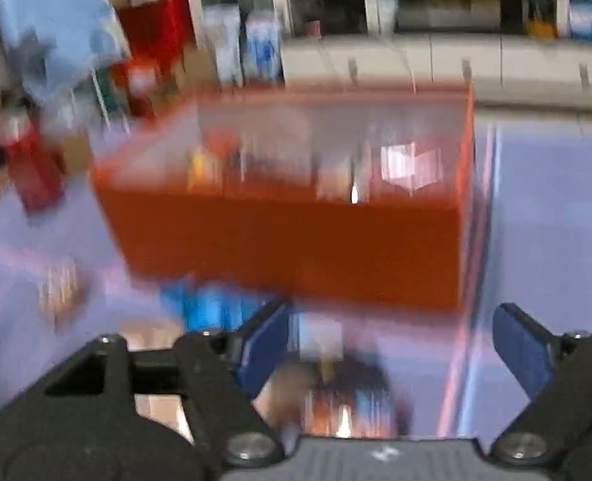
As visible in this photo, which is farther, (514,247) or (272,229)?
(514,247)

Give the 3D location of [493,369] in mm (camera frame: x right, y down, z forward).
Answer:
(115, 81, 255)

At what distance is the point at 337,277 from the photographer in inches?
11.90

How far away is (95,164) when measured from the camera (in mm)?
570

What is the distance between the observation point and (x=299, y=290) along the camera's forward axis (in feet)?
1.064

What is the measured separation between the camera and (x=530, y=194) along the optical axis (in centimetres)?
38.8

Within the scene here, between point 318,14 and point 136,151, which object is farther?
point 318,14

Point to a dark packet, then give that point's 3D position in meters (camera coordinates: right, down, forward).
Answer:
(353, 391), at (0.032, 0.091, 0.267)

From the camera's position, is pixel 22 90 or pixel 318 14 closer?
pixel 22 90

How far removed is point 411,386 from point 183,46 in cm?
192.6

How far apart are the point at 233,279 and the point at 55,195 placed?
350mm

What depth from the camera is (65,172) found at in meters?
0.563

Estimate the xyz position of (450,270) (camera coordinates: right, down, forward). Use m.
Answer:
(0.091, 0.019, 0.266)

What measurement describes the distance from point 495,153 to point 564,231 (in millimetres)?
150

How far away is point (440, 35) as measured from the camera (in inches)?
54.11

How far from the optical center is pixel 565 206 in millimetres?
363

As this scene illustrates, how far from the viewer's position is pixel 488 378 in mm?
251

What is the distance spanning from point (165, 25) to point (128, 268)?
1729 millimetres
